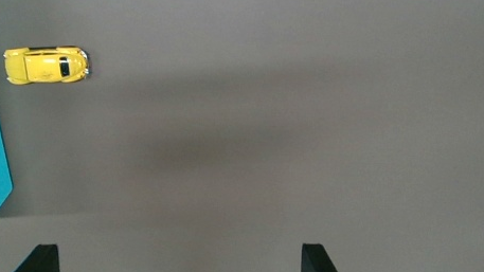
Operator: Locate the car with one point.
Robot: [47, 65]
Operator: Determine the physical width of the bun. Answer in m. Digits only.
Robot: Bun not visible
